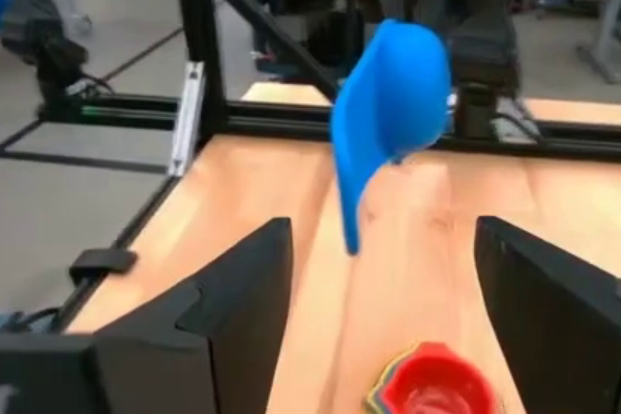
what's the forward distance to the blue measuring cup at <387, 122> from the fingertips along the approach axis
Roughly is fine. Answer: 7 cm along the approach axis.
